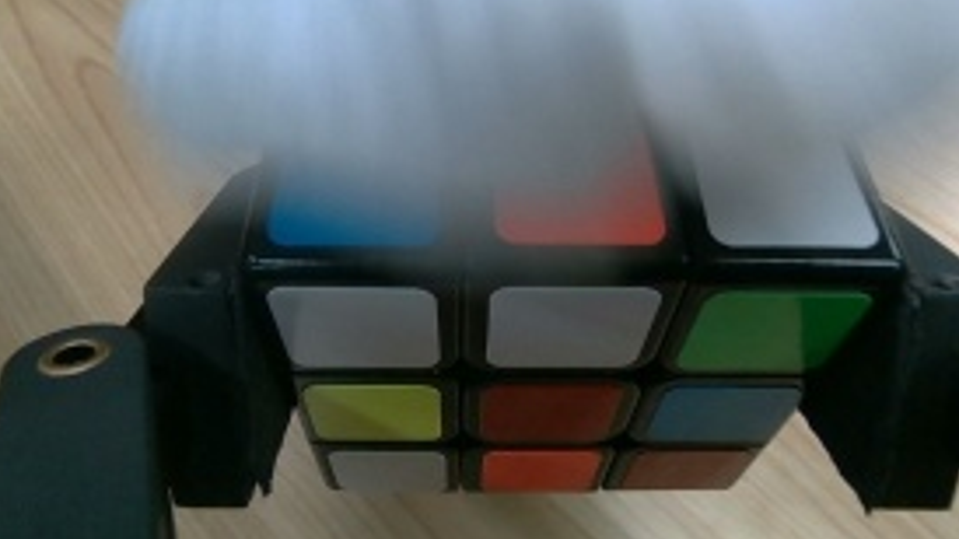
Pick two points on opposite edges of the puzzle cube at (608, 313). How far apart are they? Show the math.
Real size ≈ 5.7 cm
Edges: (279, 323), (880, 305)
Size in pixels = sqrt((880 - 279)^2 + (323 - 305)^2) = 601 px
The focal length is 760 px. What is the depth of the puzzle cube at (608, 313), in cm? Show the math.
Depth = focal length * real size / size in pixels = 760 * 5.7 / 601 = 7.2 cm
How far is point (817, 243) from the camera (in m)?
0.070
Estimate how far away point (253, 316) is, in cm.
7.2
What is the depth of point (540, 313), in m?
0.071
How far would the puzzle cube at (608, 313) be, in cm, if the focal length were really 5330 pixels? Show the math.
Depth = focal length * real size / size in pixels = 5330 * 5.7 / 601 = 50.6 cm
